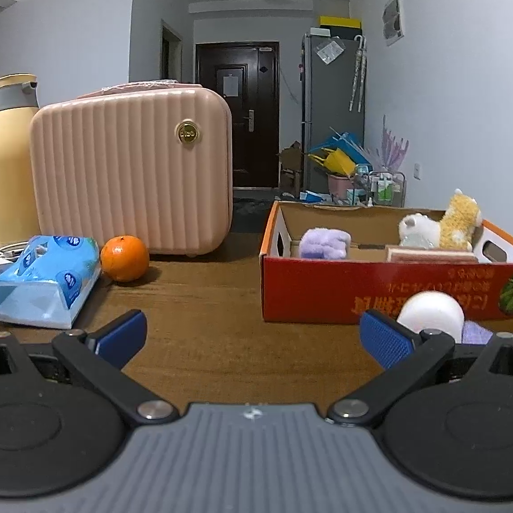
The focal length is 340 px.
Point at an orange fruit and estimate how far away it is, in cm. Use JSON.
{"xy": [124, 258], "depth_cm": 37.9}
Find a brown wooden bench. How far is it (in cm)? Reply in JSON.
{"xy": [203, 289], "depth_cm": 38.5}
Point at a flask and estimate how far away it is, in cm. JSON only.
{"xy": [10, 164], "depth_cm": 42.9}
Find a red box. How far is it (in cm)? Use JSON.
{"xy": [391, 289], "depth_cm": 29.1}
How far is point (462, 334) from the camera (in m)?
0.22
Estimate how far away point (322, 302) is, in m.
0.30
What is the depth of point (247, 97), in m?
4.42
